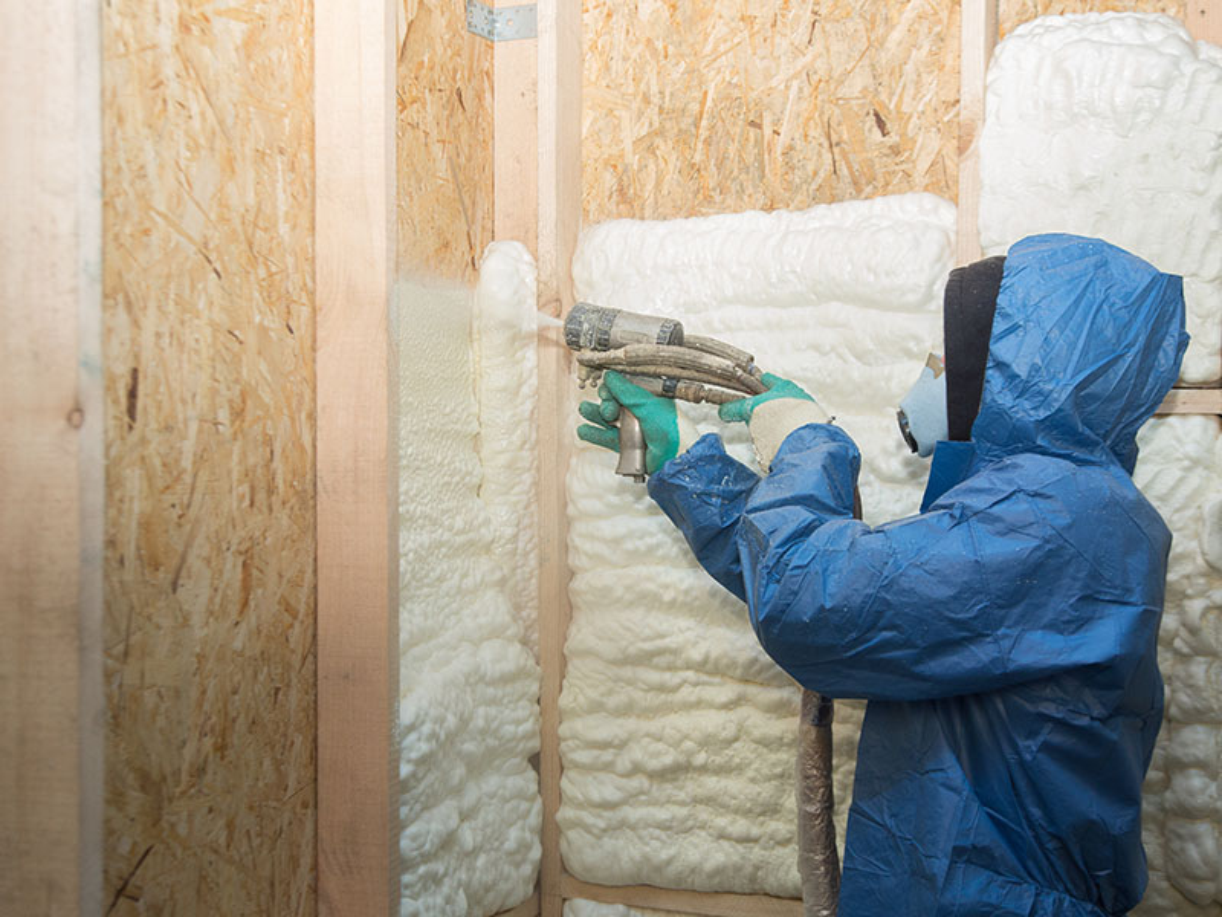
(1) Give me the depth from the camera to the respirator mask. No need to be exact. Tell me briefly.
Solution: Depth: 7 ft.
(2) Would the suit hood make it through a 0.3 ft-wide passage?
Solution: no
